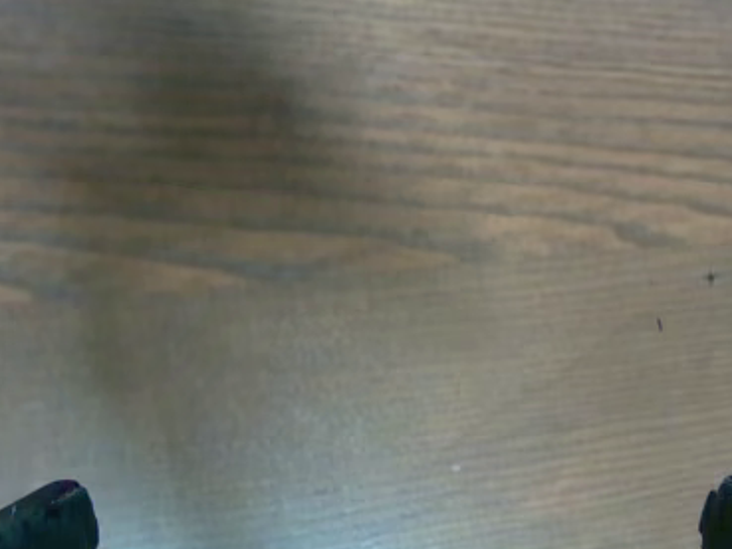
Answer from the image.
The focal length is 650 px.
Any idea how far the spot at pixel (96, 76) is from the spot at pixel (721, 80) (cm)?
29.6 cm.

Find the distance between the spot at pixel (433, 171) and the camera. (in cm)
27.8 cm.

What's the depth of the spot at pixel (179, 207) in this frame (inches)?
9.9 in.

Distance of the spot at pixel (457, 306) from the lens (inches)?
10.5 in.

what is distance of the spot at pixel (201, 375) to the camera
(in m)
0.241 m.

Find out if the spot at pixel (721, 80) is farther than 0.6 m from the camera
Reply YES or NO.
NO.

